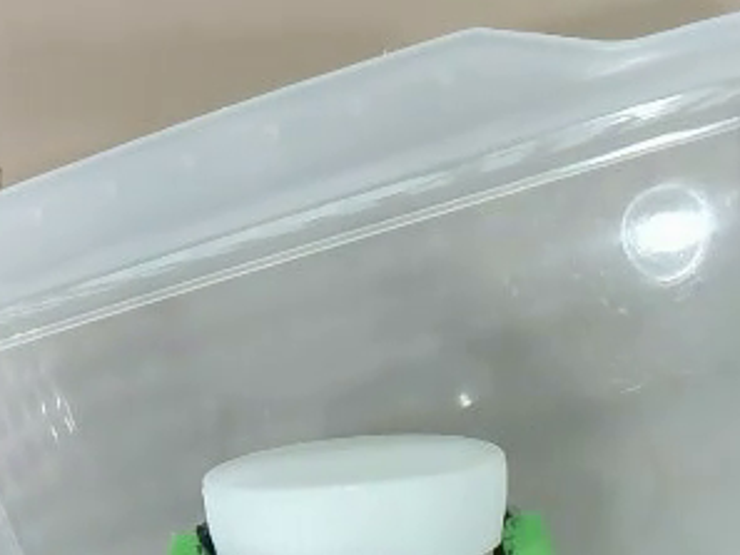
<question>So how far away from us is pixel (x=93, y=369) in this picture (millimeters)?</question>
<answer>About 180 millimeters</answer>
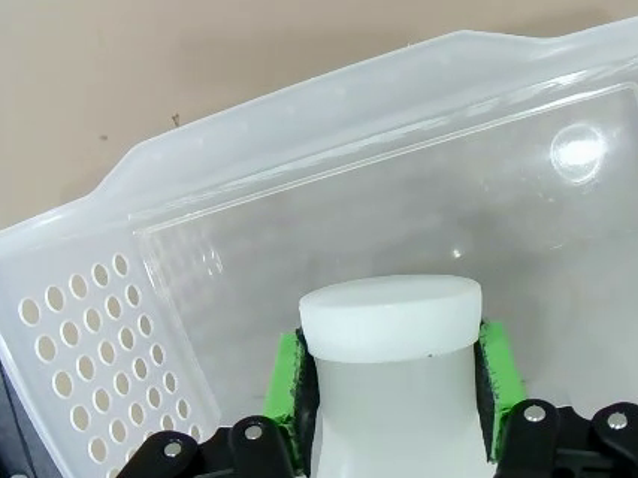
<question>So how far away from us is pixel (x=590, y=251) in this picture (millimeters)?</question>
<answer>About 163 millimeters</answer>
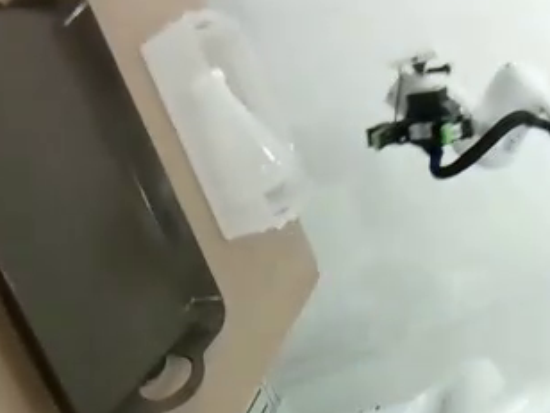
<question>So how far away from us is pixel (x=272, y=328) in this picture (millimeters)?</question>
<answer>About 852 millimeters</answer>
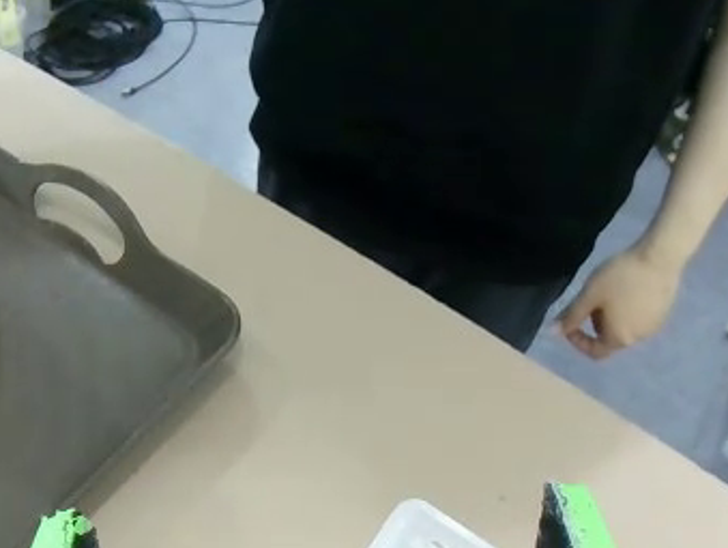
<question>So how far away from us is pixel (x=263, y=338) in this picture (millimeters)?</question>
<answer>About 452 millimeters</answer>
